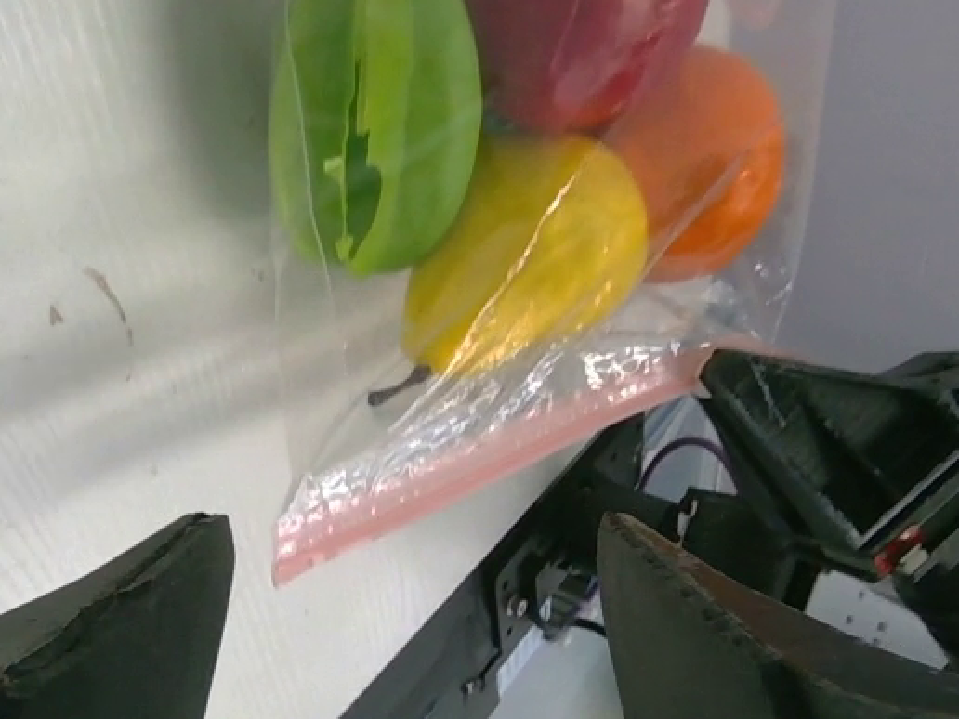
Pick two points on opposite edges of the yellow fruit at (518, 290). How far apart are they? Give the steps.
Real size ≈ 7.6 cm
Edges: (476, 372), (596, 141)
Size in pixels = √((596 − 476)² + (372 − 141)²) = 260 px
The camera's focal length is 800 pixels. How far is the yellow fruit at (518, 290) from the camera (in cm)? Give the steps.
Distance from the camera = focal length × real size / size in pixels = 800 × 7.6 / 260 = 23.4 cm
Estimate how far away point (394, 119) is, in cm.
19.4
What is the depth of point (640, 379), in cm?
28.2
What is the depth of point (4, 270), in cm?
20.2
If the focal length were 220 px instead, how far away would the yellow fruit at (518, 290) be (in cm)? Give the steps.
Distance from the camera = focal length × real size / size in pixels = 220 × 7.6 / 260 = 6.4 cm
